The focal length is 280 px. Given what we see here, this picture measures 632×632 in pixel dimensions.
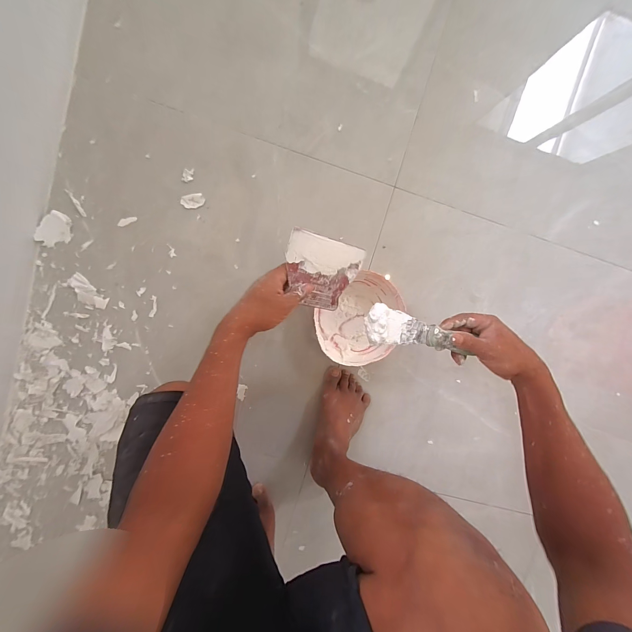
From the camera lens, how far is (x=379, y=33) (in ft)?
1.697

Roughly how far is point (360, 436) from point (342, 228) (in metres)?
0.434

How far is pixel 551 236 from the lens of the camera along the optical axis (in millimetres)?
587

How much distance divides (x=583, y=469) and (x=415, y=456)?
33.0cm

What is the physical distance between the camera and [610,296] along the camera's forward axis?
1.992ft

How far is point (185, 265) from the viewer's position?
1.739 ft

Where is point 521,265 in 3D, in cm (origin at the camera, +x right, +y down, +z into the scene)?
(43.4, -10.8, 59.0)

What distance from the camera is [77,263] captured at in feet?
1.679

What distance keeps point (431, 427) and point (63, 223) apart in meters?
0.828

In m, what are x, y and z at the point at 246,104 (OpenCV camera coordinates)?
(-0.128, -0.387, 0.509)

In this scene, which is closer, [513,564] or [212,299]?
[212,299]

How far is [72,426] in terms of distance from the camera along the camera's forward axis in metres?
0.537

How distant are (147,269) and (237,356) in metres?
0.307

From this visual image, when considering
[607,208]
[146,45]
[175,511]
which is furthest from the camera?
[607,208]

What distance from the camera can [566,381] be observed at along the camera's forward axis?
63.2 centimetres

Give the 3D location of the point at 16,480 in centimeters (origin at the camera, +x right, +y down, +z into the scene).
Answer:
(-58.0, 31.8, 53.9)

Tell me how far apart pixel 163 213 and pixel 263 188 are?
19.3 centimetres

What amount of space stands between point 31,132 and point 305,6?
0.528 metres

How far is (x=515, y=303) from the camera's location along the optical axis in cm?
59.4

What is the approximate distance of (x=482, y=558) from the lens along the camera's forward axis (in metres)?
0.193

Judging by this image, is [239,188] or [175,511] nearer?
[175,511]

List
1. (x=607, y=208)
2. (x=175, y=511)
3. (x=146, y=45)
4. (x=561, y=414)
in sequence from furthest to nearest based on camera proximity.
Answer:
(x=607, y=208) → (x=146, y=45) → (x=561, y=414) → (x=175, y=511)

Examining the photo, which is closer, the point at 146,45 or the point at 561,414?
the point at 561,414
